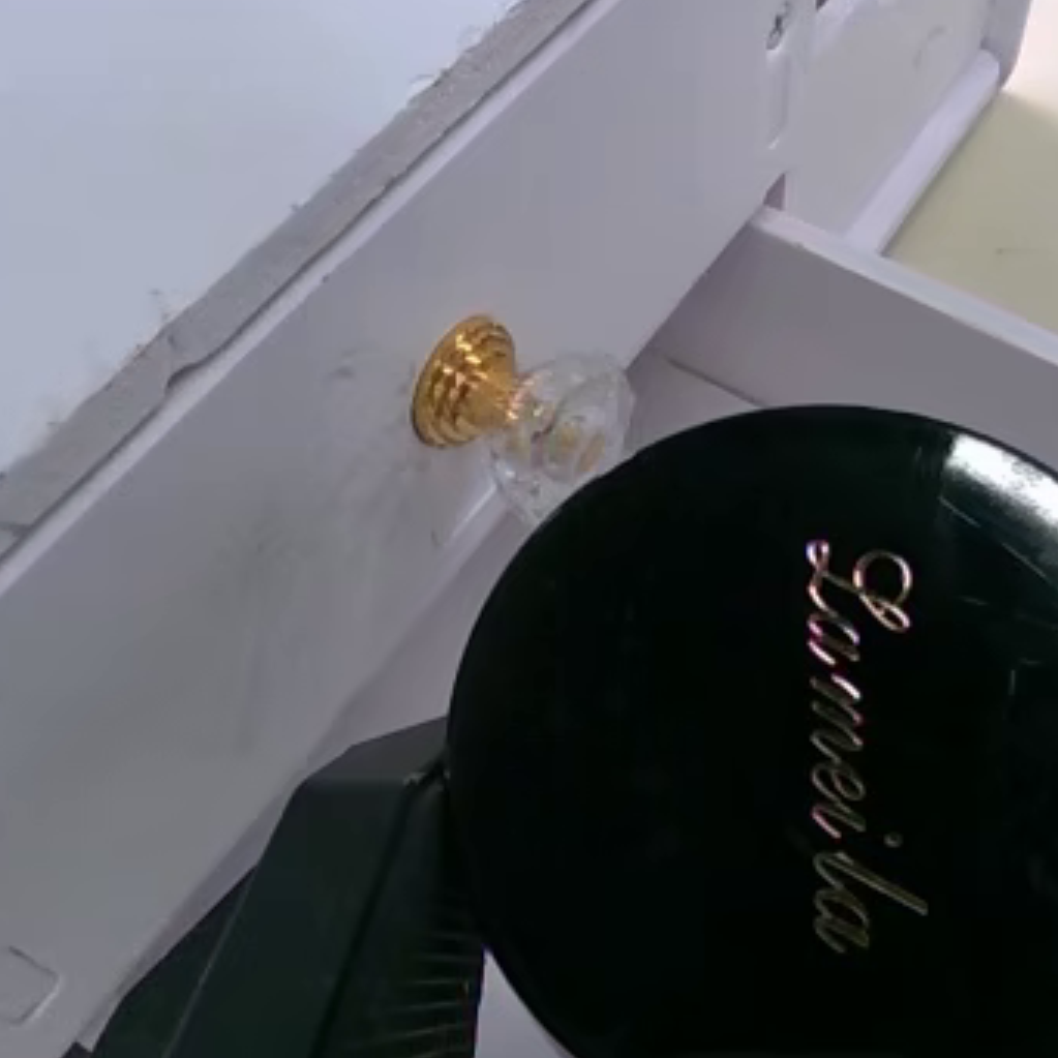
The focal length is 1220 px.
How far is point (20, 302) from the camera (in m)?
0.095
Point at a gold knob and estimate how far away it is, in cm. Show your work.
Position in the image: (466, 389)
Opposite edges: (466, 321), (466, 442)
Span in pixels = 442 - 321 = 121 px
Real span ≈ 1.1 cm
Distance from the camera = focal length · real span / span in pixels = 1220 · 1.1 / 121 = 11.1 cm
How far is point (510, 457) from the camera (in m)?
0.121
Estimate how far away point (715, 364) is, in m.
0.208
